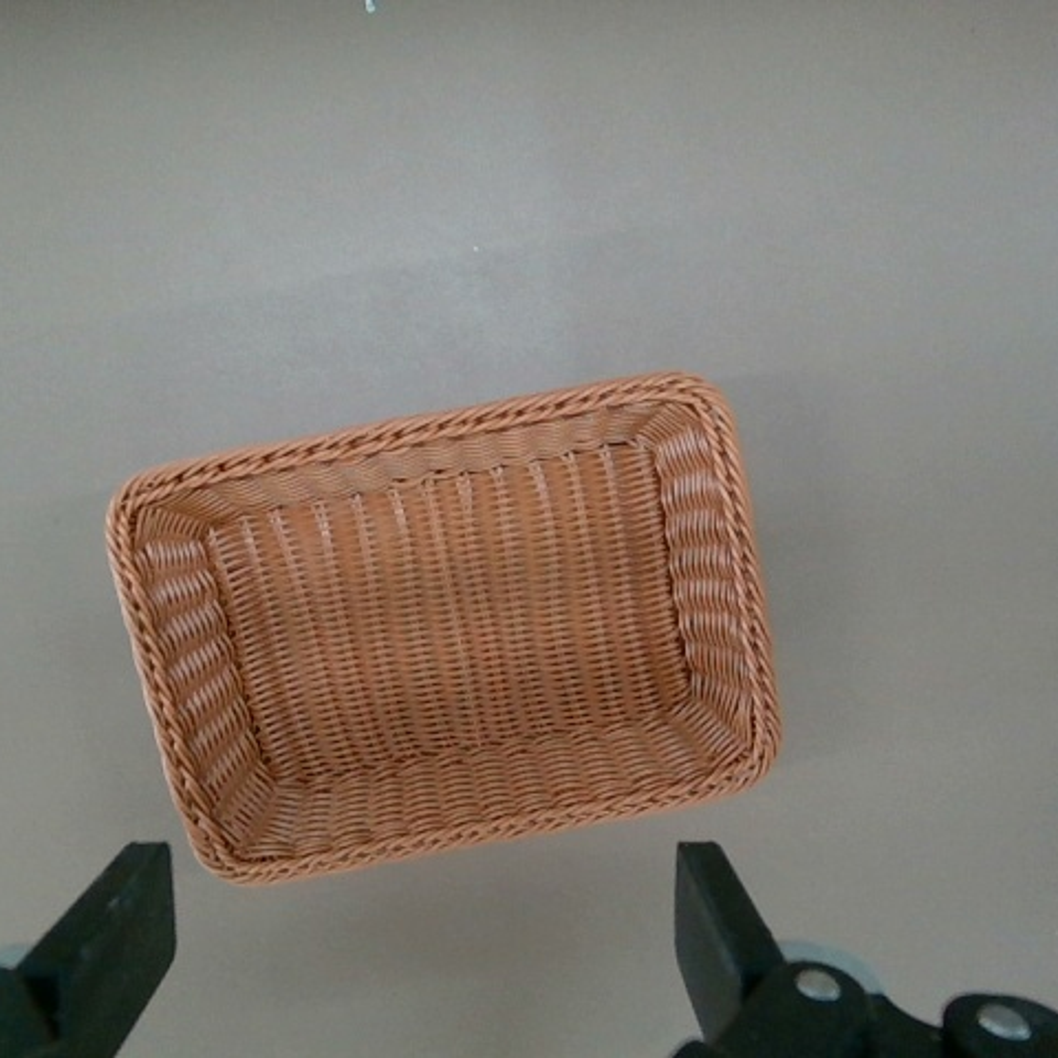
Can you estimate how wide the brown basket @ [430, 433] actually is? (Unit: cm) roughly 22.8 cm
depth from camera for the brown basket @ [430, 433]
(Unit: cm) Roughly 42.4 cm.
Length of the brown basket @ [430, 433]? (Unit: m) close to 0.323 m
